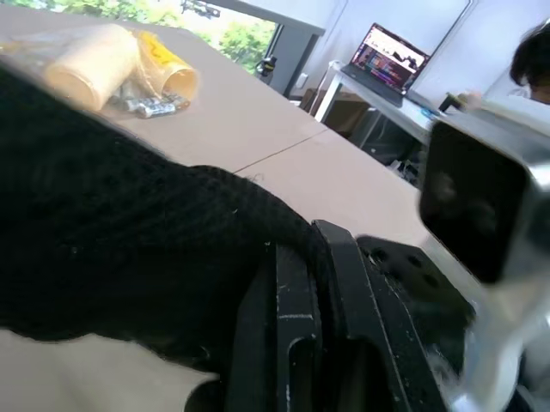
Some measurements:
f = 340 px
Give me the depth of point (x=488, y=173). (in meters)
0.093
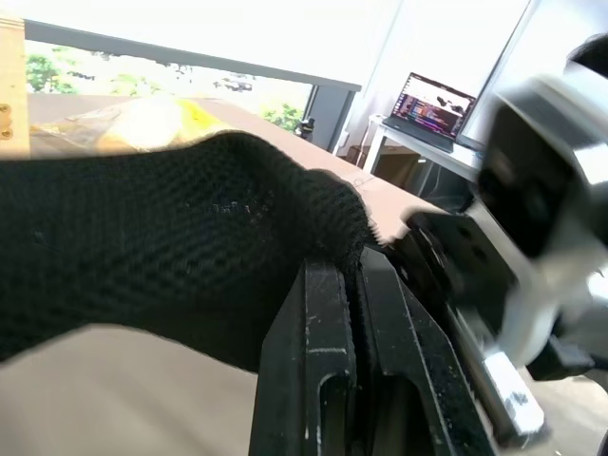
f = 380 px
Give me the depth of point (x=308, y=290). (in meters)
0.072
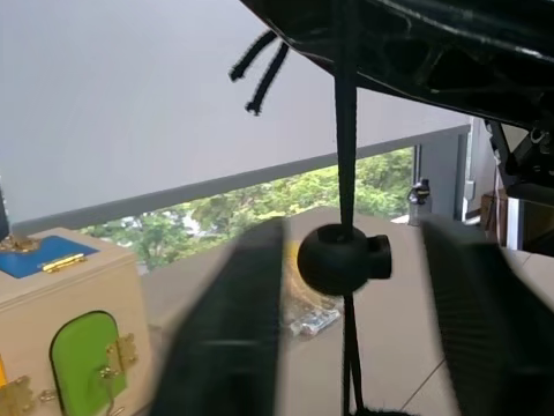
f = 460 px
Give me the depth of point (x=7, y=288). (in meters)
0.281
